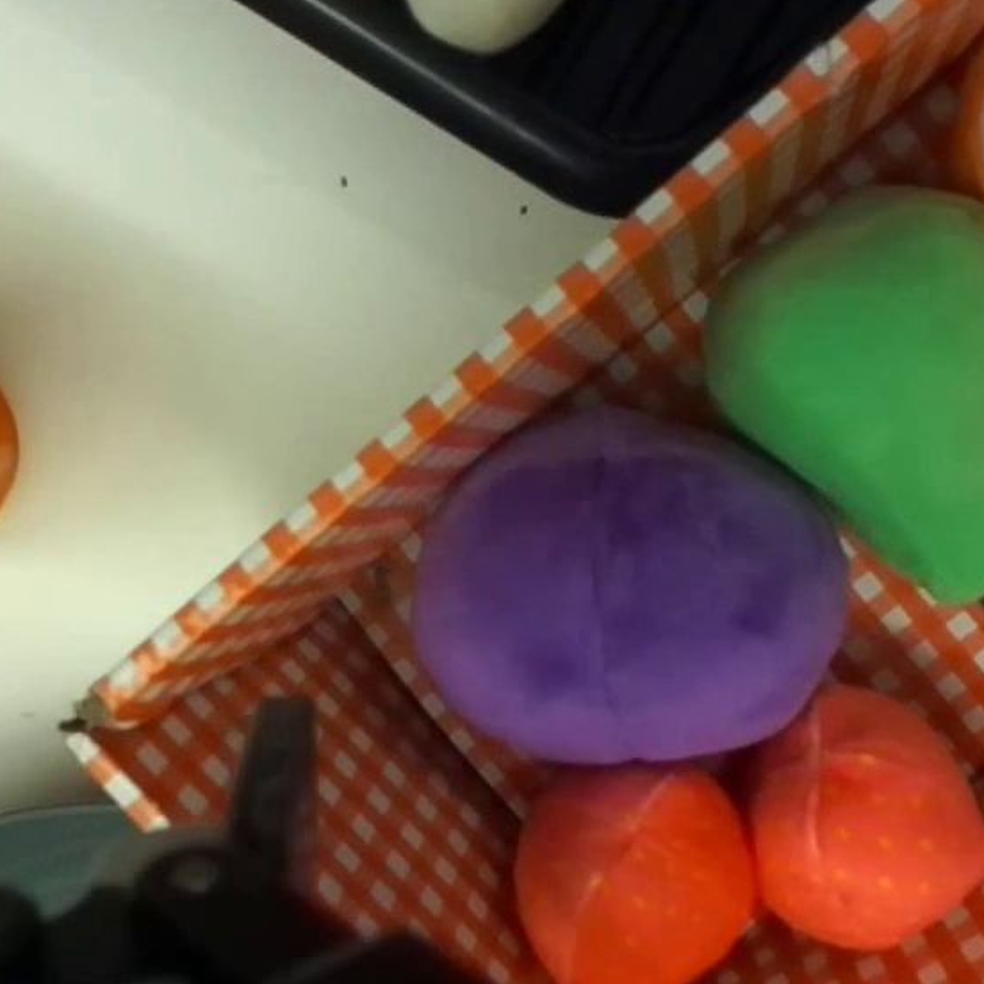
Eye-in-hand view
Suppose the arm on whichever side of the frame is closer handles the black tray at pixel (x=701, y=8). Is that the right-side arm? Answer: yes
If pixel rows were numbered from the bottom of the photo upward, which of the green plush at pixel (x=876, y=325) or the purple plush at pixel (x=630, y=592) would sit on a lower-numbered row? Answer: the purple plush
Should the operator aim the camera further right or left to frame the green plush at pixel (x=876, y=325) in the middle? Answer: right
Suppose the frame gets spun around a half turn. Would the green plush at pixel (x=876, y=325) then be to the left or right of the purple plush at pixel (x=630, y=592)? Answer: left
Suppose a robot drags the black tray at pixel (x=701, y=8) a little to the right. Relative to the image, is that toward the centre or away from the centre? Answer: away from the centre
